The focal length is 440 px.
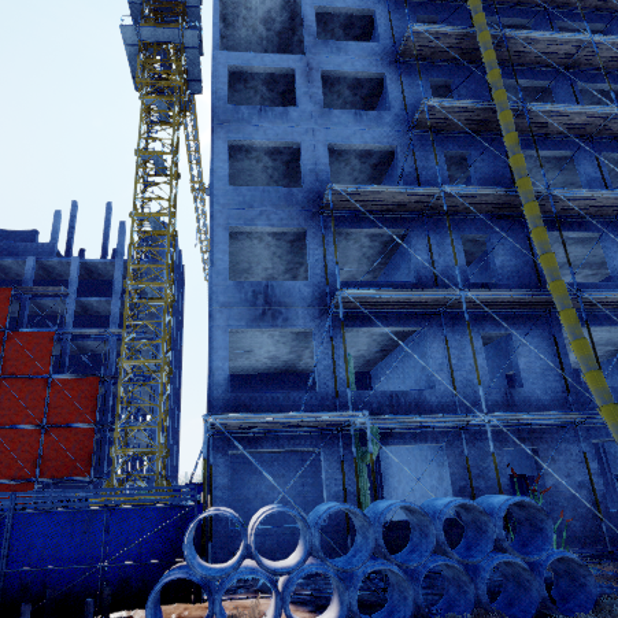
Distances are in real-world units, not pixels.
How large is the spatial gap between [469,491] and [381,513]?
6361mm

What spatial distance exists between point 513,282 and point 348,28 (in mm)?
15471

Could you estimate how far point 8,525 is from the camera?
8.61 meters

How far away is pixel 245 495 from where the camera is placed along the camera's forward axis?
65.4ft

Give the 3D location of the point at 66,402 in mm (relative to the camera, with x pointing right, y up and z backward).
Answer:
(-19356, -7456, -33046)

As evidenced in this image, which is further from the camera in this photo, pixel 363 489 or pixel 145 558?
pixel 363 489

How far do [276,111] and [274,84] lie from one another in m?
3.22

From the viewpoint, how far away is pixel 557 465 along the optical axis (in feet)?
48.1

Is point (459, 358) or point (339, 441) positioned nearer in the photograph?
point (339, 441)

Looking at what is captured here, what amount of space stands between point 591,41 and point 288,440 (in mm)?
21471

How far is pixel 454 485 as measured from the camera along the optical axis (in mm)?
13836

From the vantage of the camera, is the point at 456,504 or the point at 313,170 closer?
the point at 456,504

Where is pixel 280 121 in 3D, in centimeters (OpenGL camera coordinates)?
(-125, 762, -1843)

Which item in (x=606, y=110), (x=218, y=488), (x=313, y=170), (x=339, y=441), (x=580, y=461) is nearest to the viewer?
(x=218, y=488)

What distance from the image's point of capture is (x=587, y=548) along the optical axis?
1377cm

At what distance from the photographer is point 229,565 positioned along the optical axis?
837 centimetres

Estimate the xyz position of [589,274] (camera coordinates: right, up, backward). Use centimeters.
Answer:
(1412, 163, -2363)

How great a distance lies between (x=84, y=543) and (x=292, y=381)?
1426cm

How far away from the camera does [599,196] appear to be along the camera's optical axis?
1748 cm

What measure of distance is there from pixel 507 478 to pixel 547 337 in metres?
5.38

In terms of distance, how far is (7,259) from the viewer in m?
39.1

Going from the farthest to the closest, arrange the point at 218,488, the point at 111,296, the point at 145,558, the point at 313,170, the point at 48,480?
the point at 111,296
the point at 48,480
the point at 313,170
the point at 218,488
the point at 145,558

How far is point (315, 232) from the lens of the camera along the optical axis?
16644mm
